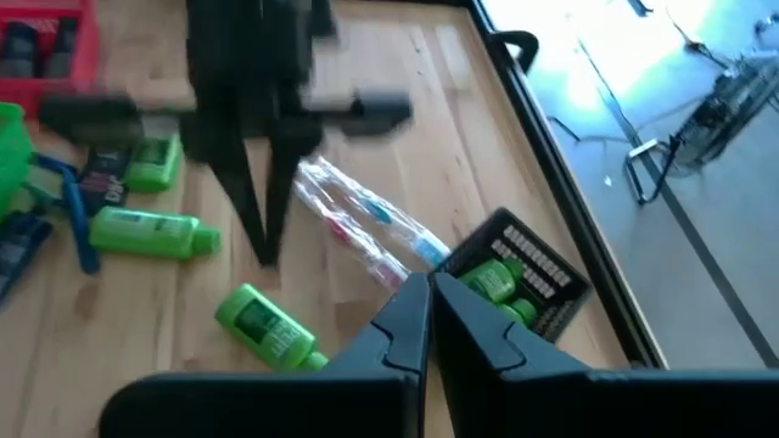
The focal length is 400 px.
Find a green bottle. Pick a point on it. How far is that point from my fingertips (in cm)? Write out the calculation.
Where the fingertips would meet: at (435, 285), depth ≈ 10.9 cm
Green bottle: at (258, 323), depth ≈ 30.9 cm
Forward = object depth − fingertip depth = 30.9 − 10.9 = 20.0 cm
Right of the fingertips ≈ -12.0 cm
Down from the fingertips ≈ 6.4 cm
Distance = √(forward² + right² + down²) = √(20.0² + (-12.0)² + 6.4²) = 24.2 cm
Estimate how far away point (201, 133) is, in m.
0.200
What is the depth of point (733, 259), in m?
1.623
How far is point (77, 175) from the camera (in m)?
0.360
